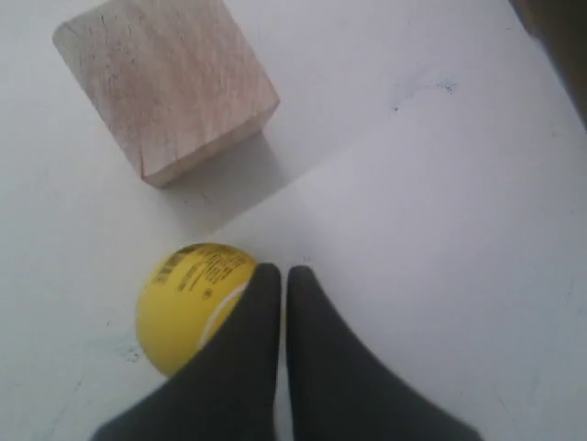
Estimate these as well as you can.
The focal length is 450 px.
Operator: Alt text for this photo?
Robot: A dark gripper reaches over a white surface with a yellow and white ball and a wooden block.
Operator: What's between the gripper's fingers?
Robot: Nothing; they look closed together
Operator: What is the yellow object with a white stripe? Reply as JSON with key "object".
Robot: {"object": "ball"}
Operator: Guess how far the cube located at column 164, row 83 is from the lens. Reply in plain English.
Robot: That's 16.9 centimeters.
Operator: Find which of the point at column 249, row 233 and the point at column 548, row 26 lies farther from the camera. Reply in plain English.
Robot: It's the point at column 548, row 26.
